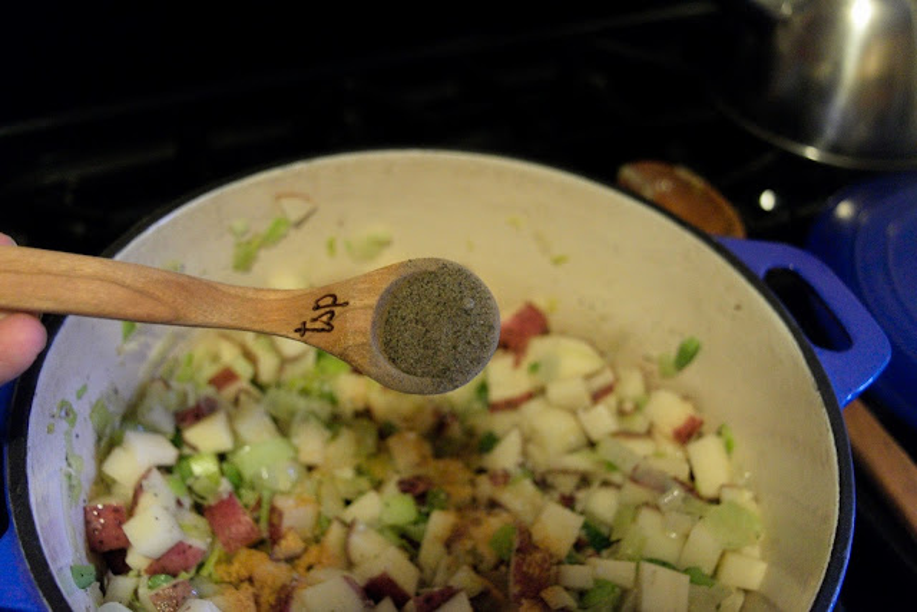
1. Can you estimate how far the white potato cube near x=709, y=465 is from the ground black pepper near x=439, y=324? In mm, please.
102
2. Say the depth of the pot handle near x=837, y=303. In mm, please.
302
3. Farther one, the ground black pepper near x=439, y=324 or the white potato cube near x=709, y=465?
white potato cube
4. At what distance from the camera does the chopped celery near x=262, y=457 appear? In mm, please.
325
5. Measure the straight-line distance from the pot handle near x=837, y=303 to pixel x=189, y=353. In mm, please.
190
